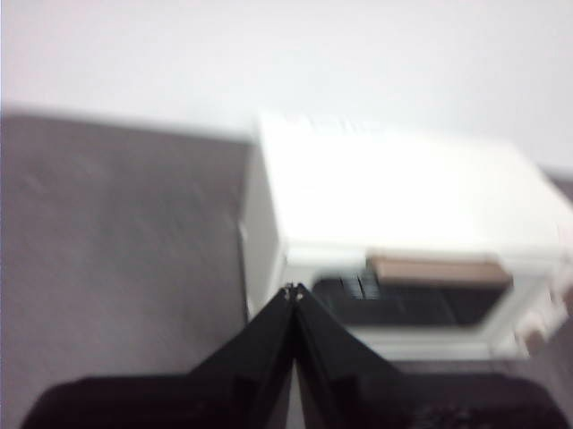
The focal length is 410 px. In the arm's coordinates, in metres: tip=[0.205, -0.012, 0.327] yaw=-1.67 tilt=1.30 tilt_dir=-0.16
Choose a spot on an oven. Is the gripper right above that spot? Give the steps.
Oven: pixel (393, 188)
Spot straight below the gripper: below the picture
Error right in the picture ≈ 0.128 m
Error up in the picture ≈ 0.272 m
Picture right, in the arm's axes = (cos(yaw), sin(yaw)) = (cos(-1.67), sin(-1.67)) = (-0.099, -0.995)
Picture up, in the arm's axes = (-sin(yaw), cos(yaw)) = (0.995, -0.099)
Move = error right * picture right + error up * picture up = 0.128 * (-0.099, -0.995) + 0.272 * (0.995, -0.099) = (0.258, -0.154) m
Goal = tip + move = (0.205, -0.012) + (0.258, -0.154) = (0.463, -0.166) m
Length of the move = sqrt(0.258^2 + (-0.154)^2) = 0.300 m
Lined up (within 0.02 m)? 0.300 >= 0.02, so no
